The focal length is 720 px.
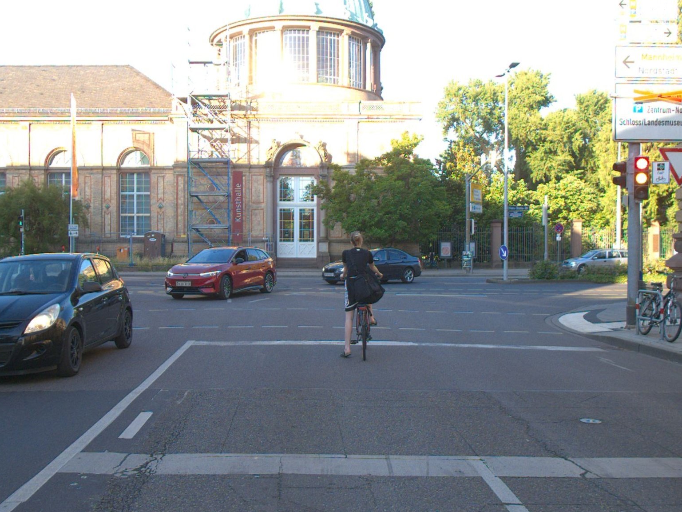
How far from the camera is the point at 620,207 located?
5020 centimetres

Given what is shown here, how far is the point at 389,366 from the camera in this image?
31.2ft

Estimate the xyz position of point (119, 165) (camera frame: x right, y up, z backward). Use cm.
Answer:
(-1502, 584, -4805)

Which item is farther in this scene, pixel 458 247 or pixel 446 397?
pixel 458 247

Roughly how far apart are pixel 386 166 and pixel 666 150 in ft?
105

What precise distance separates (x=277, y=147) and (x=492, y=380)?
3979 centimetres

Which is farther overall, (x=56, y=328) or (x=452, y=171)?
(x=452, y=171)

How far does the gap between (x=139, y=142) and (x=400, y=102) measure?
17.7 metres

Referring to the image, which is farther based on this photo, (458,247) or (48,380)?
(458,247)

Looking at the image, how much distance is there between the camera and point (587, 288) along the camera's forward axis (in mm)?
27633

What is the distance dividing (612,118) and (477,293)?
11.1 m

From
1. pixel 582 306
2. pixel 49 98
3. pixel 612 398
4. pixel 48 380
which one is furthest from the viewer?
pixel 49 98

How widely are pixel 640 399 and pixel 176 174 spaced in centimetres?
4236

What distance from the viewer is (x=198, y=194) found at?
148 ft

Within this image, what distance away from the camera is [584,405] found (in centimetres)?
738

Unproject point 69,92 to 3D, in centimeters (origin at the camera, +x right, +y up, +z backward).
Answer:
(-1957, 1125, -5102)

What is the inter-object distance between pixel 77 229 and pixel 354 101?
20.7 metres

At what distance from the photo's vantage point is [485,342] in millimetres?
12363

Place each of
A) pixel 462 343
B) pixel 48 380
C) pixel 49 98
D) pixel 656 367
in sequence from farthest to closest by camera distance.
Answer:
pixel 49 98 > pixel 462 343 > pixel 656 367 > pixel 48 380

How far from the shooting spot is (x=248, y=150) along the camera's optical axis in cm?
4735

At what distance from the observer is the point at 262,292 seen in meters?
24.7

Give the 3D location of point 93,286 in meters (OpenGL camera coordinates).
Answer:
(-3.36, -0.39, -9.62)

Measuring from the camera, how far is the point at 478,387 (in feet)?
27.1
